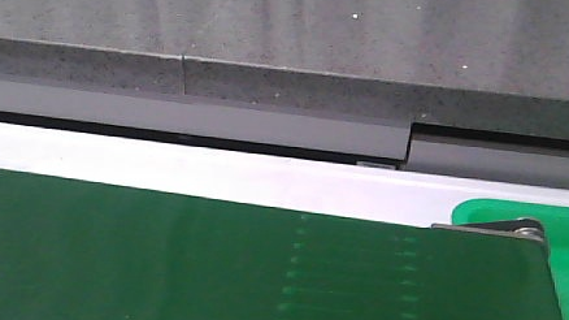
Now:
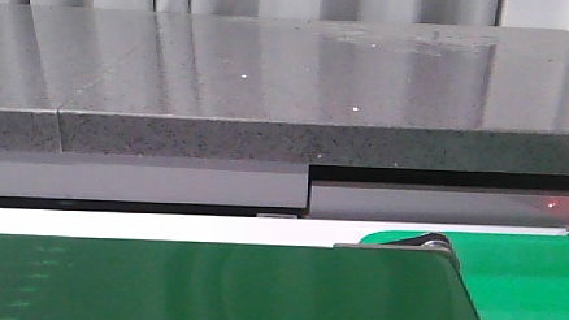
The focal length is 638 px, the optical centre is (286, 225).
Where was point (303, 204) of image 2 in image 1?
[402, 156]
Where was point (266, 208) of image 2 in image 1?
[366, 157]
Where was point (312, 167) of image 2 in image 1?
[415, 124]
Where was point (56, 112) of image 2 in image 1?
[181, 58]
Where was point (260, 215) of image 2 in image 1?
[360, 163]
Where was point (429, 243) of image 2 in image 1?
[522, 230]
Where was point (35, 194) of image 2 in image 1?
[157, 129]
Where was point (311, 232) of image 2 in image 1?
[406, 190]
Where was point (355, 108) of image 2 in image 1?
[464, 65]
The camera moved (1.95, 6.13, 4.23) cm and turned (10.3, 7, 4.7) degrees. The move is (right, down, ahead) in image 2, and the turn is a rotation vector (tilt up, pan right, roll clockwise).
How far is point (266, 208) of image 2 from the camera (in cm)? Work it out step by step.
Same point in image 1: (366, 157)
Lens distortion: small
Corrected for the turn = (366, 157) rotated by (-10.3, -7, -4.7) degrees = (286, 269)
Parallax in y = 269 - 208 = 61 px
Pixels from centre = 269 - 225 = 44 px
Depth = (focal length × move down - pixels from centre × move ahead) / parallax = (638 × 6.13 - 44 × 4.23) / 61 = (3910.94 - 186.12) / 61 = 3724.82 / 61 = 61.1 cm
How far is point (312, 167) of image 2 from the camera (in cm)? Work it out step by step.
Same point in image 1: (415, 124)
Lens distortion: small
Corrected for the turn = (415, 124) rotated by (-10.3, -7, -4.7) degrees = (330, 233)
Parallax in y = 233 - 167 = 66 px
Pixels from centre = 233 - 225 = 8 px
Depth = (focal length × move down - pixels from centre × move ahead) / parallax = (638 × 6.13 - 8 × 4.23) / 66 = (3910.94 - 33.84) / 66 = 3877.1 / 66 = 58.7 cm
